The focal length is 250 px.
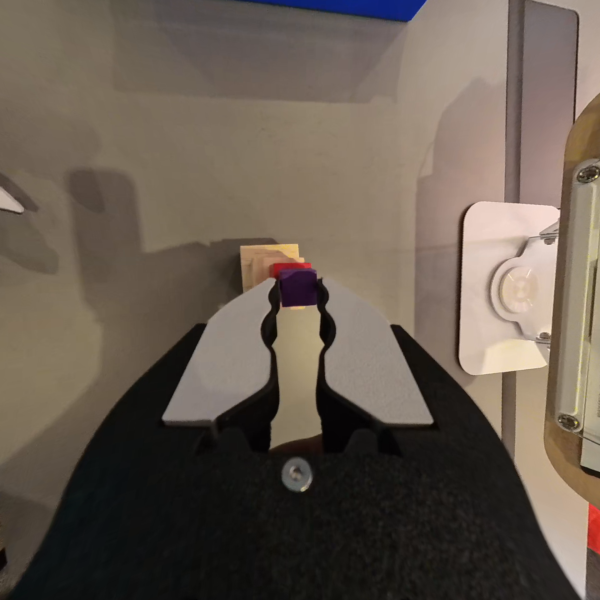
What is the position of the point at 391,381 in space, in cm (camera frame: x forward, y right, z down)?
(7.3, 2.7, 2.4)

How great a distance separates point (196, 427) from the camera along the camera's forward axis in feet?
0.200

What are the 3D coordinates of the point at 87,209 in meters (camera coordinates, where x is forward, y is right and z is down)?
(0.230, -0.194, -0.083)

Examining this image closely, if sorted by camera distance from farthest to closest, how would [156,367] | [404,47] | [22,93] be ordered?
[404,47] > [22,93] > [156,367]

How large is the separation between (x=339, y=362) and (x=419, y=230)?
286 mm

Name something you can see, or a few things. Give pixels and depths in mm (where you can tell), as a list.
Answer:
- purple cube [298,290]: 143 mm
- red cube [290,268]

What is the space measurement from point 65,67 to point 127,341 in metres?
0.245

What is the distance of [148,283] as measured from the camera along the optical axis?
0.245 m

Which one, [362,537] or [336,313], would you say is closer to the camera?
[362,537]

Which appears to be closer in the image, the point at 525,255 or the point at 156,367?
the point at 156,367

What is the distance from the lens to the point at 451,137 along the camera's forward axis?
30.9 centimetres

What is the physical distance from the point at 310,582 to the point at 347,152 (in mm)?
323

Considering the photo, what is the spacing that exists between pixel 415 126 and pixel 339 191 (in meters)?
0.124

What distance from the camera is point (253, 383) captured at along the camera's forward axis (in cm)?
7.2

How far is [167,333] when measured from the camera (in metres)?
0.253

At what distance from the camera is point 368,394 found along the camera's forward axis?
6.9cm

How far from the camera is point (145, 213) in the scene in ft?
0.790

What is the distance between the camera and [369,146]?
286 mm
